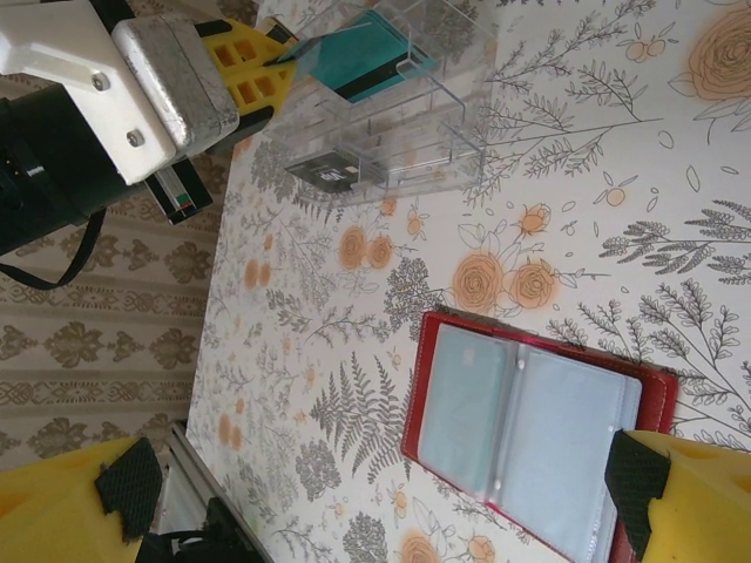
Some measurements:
finger alignment to the tray at pixel (399, 146): 0.018m to the right / 0.013m up
the card holder at pixel (528, 428) L/R: right
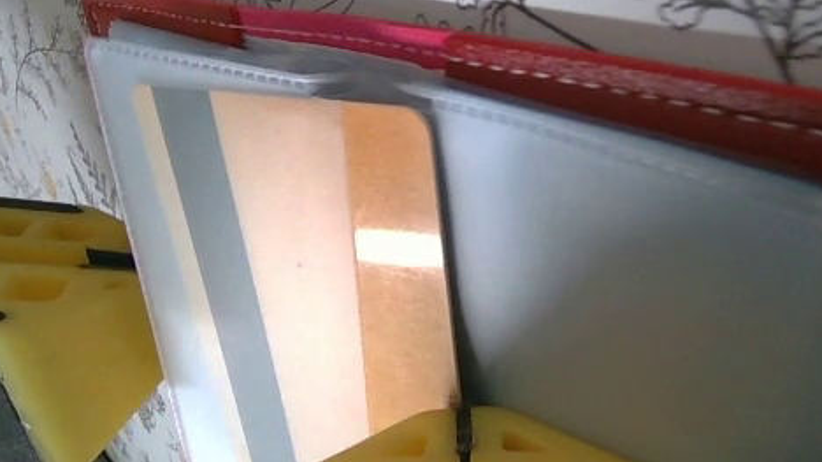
finger alignment to the tan card at pixel (310, 271): 0.021m to the left / 0.020m up
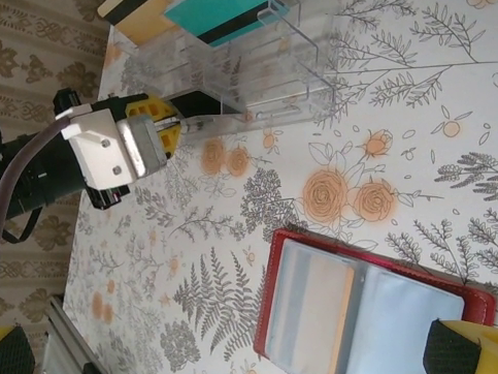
finger alignment to the tan striped card at pixel (131, 5): 0.081m to the left / 0.068m up
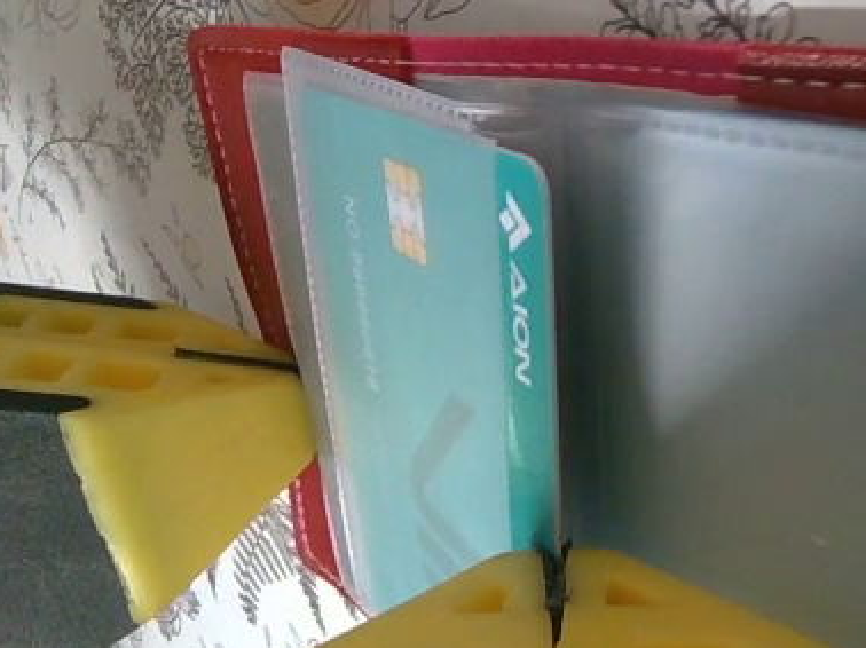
finger alignment to the teal card at pixel (436, 326): 0.013m to the left / 0.021m up
